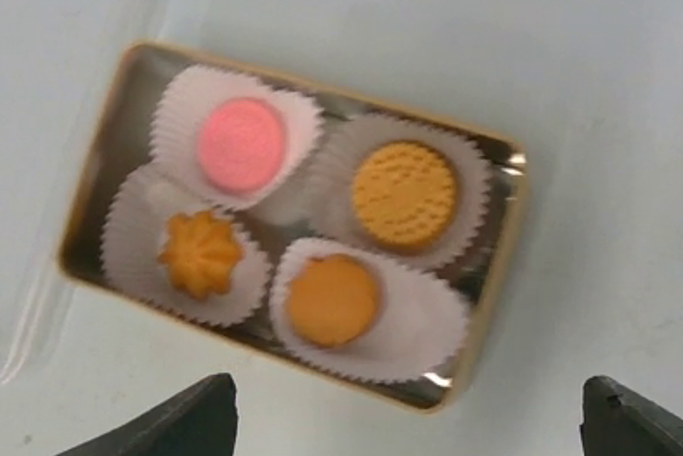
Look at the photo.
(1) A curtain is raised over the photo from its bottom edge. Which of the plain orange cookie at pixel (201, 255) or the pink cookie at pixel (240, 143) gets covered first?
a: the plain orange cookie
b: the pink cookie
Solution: a: the plain orange cookie
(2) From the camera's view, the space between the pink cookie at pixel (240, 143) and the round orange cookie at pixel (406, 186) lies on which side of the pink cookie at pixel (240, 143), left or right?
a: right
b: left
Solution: a: right
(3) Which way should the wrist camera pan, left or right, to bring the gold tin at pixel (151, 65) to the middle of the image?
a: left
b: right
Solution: a: left
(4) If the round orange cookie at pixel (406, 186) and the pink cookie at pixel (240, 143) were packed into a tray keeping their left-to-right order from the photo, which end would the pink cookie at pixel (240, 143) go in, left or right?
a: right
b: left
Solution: b: left
